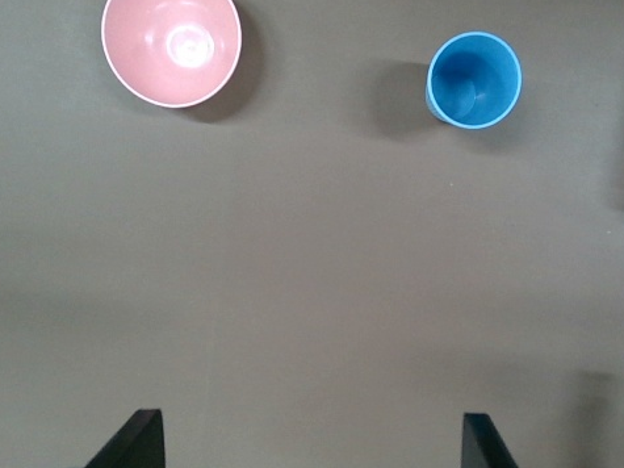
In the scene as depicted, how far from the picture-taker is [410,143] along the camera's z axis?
551mm

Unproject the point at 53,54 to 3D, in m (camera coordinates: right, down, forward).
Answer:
(-0.277, -0.193, 0.567)

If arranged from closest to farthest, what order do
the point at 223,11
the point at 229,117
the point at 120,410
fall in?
the point at 223,11, the point at 229,117, the point at 120,410

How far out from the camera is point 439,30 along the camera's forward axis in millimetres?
532

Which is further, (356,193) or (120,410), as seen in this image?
(120,410)

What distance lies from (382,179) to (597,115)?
0.24 meters

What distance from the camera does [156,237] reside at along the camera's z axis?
1.927ft

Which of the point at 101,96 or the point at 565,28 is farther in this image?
the point at 101,96

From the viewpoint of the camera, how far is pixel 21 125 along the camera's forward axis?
1.904 ft

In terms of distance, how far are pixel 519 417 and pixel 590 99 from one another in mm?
375

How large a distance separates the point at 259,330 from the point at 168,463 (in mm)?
205

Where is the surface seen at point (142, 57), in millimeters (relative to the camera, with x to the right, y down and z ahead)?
(-174, -182, 538)

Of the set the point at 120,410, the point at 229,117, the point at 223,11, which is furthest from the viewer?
the point at 120,410

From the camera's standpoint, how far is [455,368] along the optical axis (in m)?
0.58

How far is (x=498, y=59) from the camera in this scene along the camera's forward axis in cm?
45.4

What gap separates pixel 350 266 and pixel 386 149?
137 mm

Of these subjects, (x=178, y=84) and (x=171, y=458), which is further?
(x=171, y=458)

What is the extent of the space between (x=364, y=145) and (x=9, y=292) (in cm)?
44.1

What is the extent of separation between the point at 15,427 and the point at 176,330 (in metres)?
0.24

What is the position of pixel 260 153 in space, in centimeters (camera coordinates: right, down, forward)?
(-5.5, -8.8, 56.5)

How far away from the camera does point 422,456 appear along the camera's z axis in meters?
0.60

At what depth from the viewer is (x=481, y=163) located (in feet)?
1.80

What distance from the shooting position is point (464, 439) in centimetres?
14.2
